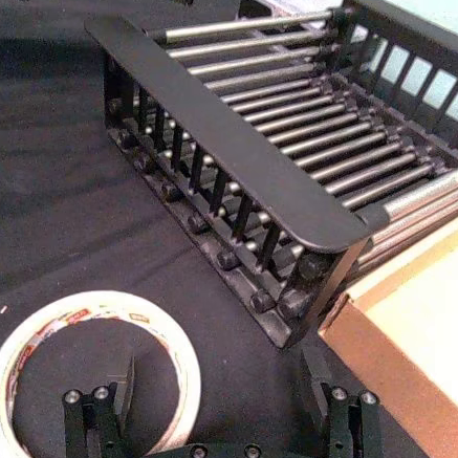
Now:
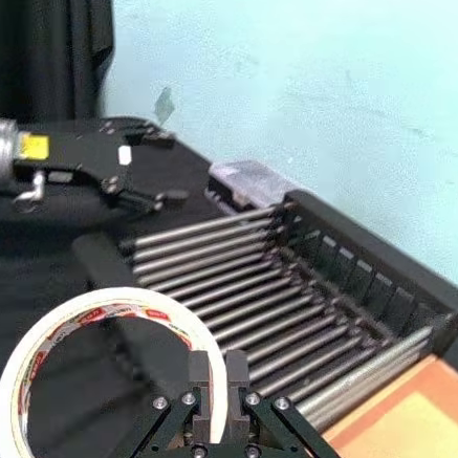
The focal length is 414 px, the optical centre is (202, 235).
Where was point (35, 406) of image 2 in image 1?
[53, 224]
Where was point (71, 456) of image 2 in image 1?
[101, 274]
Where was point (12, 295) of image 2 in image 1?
[14, 114]
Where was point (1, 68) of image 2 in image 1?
out of view
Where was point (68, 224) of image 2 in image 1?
[75, 47]
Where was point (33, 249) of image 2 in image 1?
[35, 70]
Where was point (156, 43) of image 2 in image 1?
out of view
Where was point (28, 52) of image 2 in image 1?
out of view
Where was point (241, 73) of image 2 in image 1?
out of view
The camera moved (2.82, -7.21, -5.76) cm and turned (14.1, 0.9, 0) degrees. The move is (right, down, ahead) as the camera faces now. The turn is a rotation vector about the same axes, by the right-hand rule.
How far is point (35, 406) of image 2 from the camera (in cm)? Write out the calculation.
Same point in image 1: (53, 224)
Lens distortion: small
Corrected for the turn = (53, 224) rotated by (-14.1, -0.9, 0) degrees = (42, 328)
Parallax in y = 328 − 406 = -78 px
Pixels from centre = 328 − 235 = 93 px
Depth = (focal length × move down − pixels from centre × move ahead) / parallax = (414 × (-7.21) − 93 × (-5.76)) / (-78) = (-2984.94 − (-535.68)) / (-78) = -2449.26 / (-78) = 31.4 cm
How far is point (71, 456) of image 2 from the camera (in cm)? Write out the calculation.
Same point in image 1: (101, 274)
Lens distortion: small
Corrected for the turn = (101, 274) rotated by (-14.1, -0.9, 0) degrees = (88, 382)
Parallax in y = 382 − 456 = -74 px
Pixels from centre = 382 − 235 = 147 px
Depth = (focal length × move down − pixels from centre × move ahead) / parallax = (414 × (-7.21) − 147 × (-5.76)) / (-74) = (-2984.94 − (-846.72)) / (-74) = -2138.22 / (-74) = 28.9 cm
